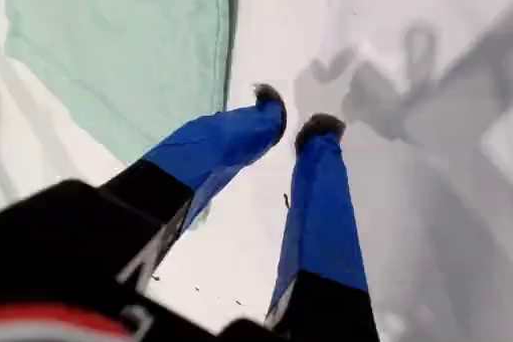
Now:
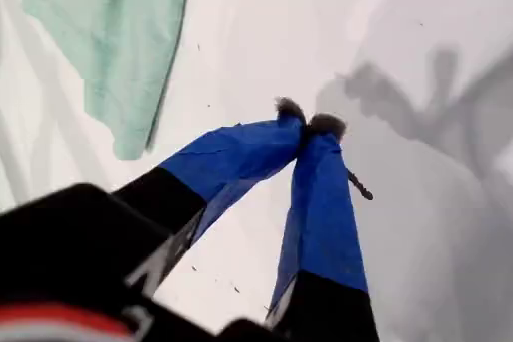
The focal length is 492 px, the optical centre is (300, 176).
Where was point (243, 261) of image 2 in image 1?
[238, 272]
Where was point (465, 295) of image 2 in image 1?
[438, 259]
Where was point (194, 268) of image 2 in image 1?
[197, 288]
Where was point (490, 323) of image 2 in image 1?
[465, 282]
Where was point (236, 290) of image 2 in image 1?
[238, 303]
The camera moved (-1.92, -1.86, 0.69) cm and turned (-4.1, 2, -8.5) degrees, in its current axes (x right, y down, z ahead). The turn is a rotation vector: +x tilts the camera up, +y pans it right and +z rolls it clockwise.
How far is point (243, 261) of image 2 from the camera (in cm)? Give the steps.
In image 1: (238, 272)
Lens distortion: small
With the camera's turn undone = (238, 272) rotated by (4.1, -2, 8.5) degrees = (210, 225)
Shift in y = 225 − 261 = -36 px
Pixels from centre = 225 − 176 = 49 px
Depth = (focal length × move down − pixels from centre × move ahead) / shift = (492 × (-1.86) − 49 × 0.69) / (-36) = (-915.12 − 33.81) / (-36) = -948.93 / (-36) = 26.4 cm
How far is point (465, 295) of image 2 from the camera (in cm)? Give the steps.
In image 1: (438, 259)
Lens distortion: small
With the camera's turn undone = (438, 259) rotated by (4.1, -2, 8.5) degrees = (407, 241)
Shift in x = 407 − 465 = -58 px
Pixels from centre = 407 − 300 = 107 px
Depth = (focal length × move right − pixels from centre × move ahead) / shift = (492 × (-1.92) − 107 × 0.69) / (-58) = (-944.64 − 73.83) / (-58) = -1018.47 / (-58) = 17.6 cm
